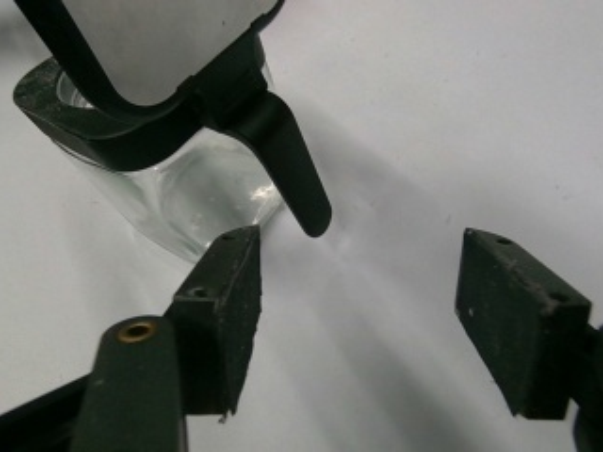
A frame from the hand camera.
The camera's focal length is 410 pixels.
Looking at this photo, what's the depth of the surface at (549, 183)? A rough figure will do.
=> ~17cm
depth of the surface at (453, 370)
A rough figure will do.
=> ~14cm
Of the jar at (176, 193) and the surface at (16, 40), which one is farther from the camera?
=> the surface at (16, 40)
